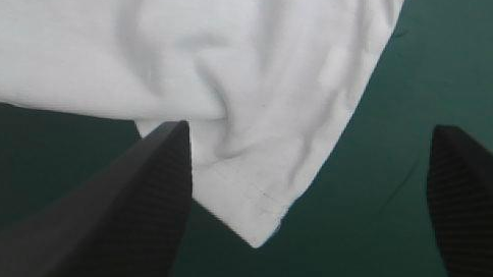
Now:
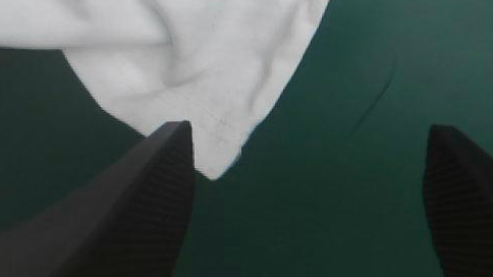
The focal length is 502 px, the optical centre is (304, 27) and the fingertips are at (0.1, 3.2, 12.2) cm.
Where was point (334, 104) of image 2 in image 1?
[365, 184]
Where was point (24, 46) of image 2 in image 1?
[106, 116]
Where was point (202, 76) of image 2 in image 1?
[250, 151]
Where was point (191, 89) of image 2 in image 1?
[240, 162]
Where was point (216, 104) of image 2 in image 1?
[261, 177]
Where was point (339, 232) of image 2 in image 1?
out of view
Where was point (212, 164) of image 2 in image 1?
[255, 233]
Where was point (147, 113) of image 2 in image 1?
[201, 181]
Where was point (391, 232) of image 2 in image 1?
out of view
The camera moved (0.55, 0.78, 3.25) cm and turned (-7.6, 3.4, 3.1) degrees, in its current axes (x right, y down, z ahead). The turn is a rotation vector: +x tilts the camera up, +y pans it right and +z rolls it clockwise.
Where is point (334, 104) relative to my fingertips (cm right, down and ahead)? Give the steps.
In image 1: (365, 184)
Lens distortion: small
Corrected for the turn = (365, 184) rotated by (7.6, -3.4, -3.1) degrees = (340, 110)
Shift in x = 340 - 334 = 6 px, too small to triangulate
Estimated depth: about 23.0 cm
Right of the camera = (x - centre x) * depth / focal length = (334 - 304) * 23.0 / 502 = 1.4 cm
Down from the camera = (y - centre y) * depth / focal length = (104 - 27) * 23.0 / 502 = 3.5 cm
From the fingertips = (right, down, depth) - fingertips = (1.4, 3.5, 23.0) - (0.1, 3.2, 12.2) = (1.3, 0.3, 10.8) cm
Would closing now pinch that exact spot? no
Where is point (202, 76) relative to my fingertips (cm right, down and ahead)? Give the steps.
In image 1: (250, 151)
Lens distortion: small
Corrected for the turn = (250, 151) rotated by (7.6, -3.4, -3.1) degrees = (226, 86)
Shift in x = 226 - 202 = 24 px
Pixels from centre = 226 - 304 = -78 px
Depth = (focal length * move right - pixels from centre * move ahead) / shift = (502 * 0.55 - (-78) * 3.25) / 24 = (276.1 - (-253.5)) / 24 = 529.6 / 24 = 22.1 cm
Right of the camera = (x - centre x) * depth / focal length = (202 - 304) * 22.1 / 502 = -4.5 cm
Down from the camera = (y - centre y) * depth / focal length = (76 - 27) * 22.1 / 502 = 2.2 cm
From the fingertips = (right, down, depth) - fingertips = (-4.5, 2.2, 22.1) - (0.1, 3.2, 12.2) = (-4.6, -1.0, 9.9) cm
Would closing now pinch that exact spot? no
